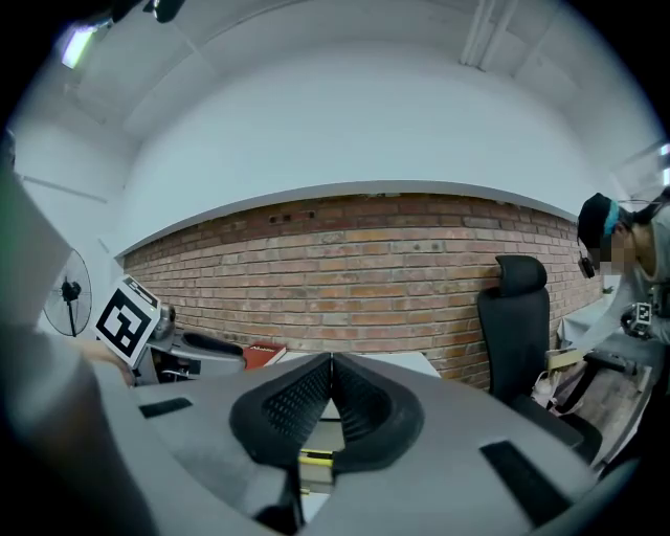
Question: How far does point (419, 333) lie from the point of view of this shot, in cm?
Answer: 58.1cm

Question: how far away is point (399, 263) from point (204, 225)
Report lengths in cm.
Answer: 105.0cm

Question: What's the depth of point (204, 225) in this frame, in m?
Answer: 0.748m

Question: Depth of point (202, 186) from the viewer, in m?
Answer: 0.605m

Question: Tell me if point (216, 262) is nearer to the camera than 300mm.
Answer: No

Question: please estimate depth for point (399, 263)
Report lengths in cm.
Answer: 60.6cm

